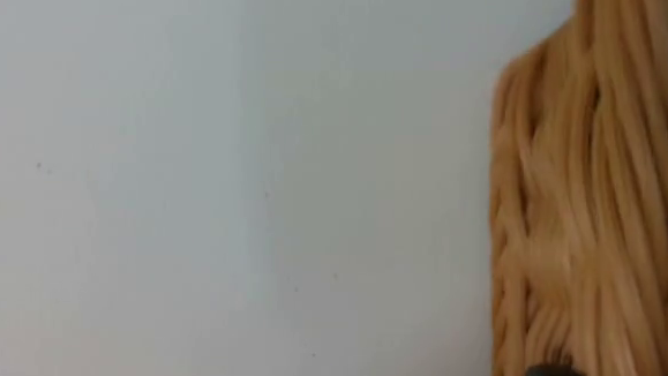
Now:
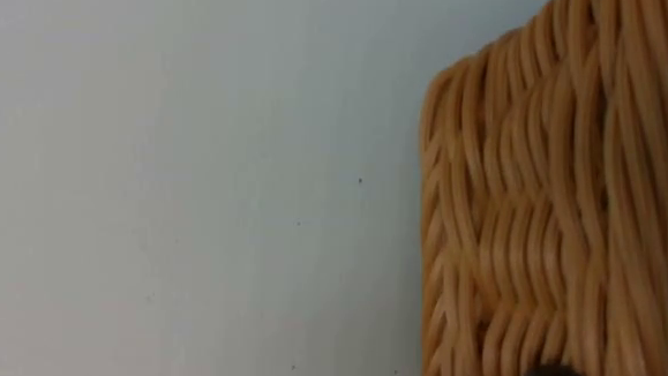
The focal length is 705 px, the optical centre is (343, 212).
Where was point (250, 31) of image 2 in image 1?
out of view
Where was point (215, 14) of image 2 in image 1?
out of view
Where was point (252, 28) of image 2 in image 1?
out of view
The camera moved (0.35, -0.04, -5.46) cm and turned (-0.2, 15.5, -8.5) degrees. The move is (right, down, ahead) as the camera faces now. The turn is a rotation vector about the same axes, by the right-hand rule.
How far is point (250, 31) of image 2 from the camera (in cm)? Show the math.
In image 1: out of view, so can't triangulate
Depth ~ 21.3 cm
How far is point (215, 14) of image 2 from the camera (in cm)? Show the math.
In image 1: out of view, so can't triangulate
Depth ~ 20.6 cm
